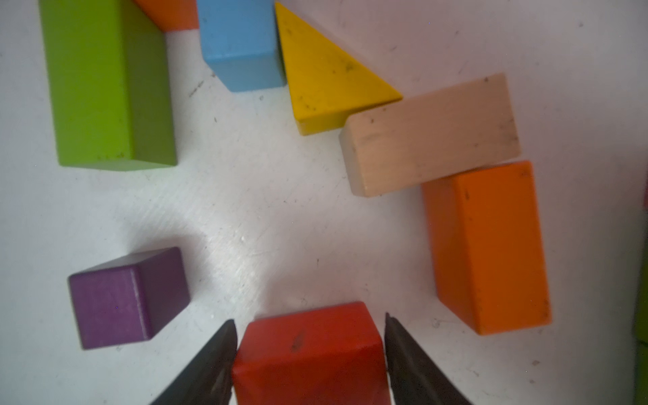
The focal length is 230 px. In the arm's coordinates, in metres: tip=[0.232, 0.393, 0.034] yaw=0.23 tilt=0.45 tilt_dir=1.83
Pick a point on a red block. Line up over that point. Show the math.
Red block: pixel (308, 353)
Spot straight below the gripper: (315, 331)
Offset right in the image ≈ -0.002 m
Offset up in the image ≈ 0.000 m
Image right, in the arm's axes = (cos(yaw), sin(yaw)) = (cos(0.23), sin(0.23)) = (0.974, 0.228)
Image up, in the arm's axes = (-sin(yaw), cos(yaw)) = (-0.228, 0.974)
Move = offset right × image right + offset up × image up = -0.002 × (0.974, 0.228) + 0.000 × (-0.228, 0.974) = (-0.002, 0.000) m
Goal = tip + move = (0.232, 0.393) + (-0.002, 0.000) = (0.230, 0.393) m
Length of the move = √((-0.002)² + 0.000²) = 0.002 m
Lined up already (within 0.02 m)? 0.002 < 0.02, so yes
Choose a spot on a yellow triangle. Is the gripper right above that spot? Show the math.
Yellow triangle: pixel (326, 70)
Spot straight below the gripper: (315, 331)
Offset right in the image ≈ 0.003 m
Offset up in the image ≈ 0.098 m
Image right, in the arm's axes = (cos(yaw), sin(yaw)) = (cos(0.23), sin(0.23)) = (0.974, 0.228)
Image up, in the arm's axes = (-sin(yaw), cos(yaw)) = (-0.228, 0.974)
Move = offset right × image right + offset up × image up = 0.003 × (0.974, 0.228) + 0.098 × (-0.228, 0.974) = (-0.019, 0.096) m
Goal = tip + move = (0.232, 0.393) + (-0.019, 0.096) = (0.213, 0.489) m
Length of the move = √((-0.019)² + 0.096²) = 0.098 m
Lined up (within 0.02 m)? 0.098 ≥ 0.02, so no
